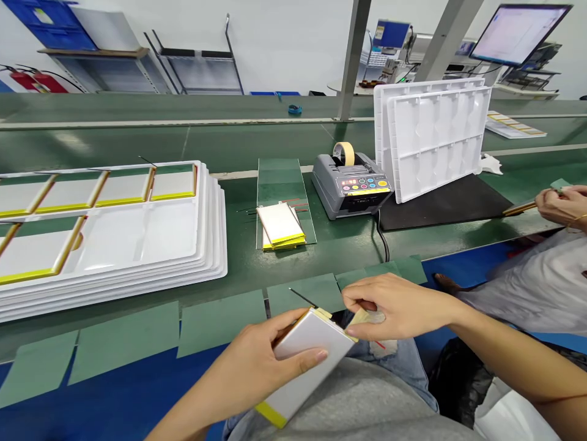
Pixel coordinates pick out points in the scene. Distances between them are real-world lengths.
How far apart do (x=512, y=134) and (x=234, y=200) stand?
4.590ft

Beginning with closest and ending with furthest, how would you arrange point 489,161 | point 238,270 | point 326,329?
point 326,329 → point 238,270 → point 489,161

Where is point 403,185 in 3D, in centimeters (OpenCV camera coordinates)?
(26.7, -11.3, 42.6)

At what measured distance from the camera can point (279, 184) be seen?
534 mm

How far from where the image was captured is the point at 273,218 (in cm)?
39.2

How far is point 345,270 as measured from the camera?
0.362 m

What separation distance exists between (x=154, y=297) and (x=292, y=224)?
0.275 meters

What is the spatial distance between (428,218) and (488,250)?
4.371 ft

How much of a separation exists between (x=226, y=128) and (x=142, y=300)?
76.3cm

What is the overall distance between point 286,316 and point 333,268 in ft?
0.575

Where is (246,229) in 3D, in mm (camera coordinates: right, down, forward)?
(-97, 24, 439)

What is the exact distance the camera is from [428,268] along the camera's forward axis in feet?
3.562

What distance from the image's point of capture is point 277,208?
41.2 cm

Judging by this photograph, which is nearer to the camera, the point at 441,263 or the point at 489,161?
the point at 489,161

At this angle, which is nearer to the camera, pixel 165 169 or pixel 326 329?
pixel 326 329

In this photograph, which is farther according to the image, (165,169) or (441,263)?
(441,263)

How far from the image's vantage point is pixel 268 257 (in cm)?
39.2

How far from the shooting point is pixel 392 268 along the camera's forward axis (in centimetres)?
34.4

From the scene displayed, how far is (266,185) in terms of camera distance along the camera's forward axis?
53.5 cm

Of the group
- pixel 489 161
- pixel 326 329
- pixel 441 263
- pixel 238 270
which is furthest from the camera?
pixel 441 263

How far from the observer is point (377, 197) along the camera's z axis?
1.168 ft

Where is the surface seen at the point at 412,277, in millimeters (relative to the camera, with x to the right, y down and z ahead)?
(246, 155, 359)

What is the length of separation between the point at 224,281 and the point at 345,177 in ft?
1.083
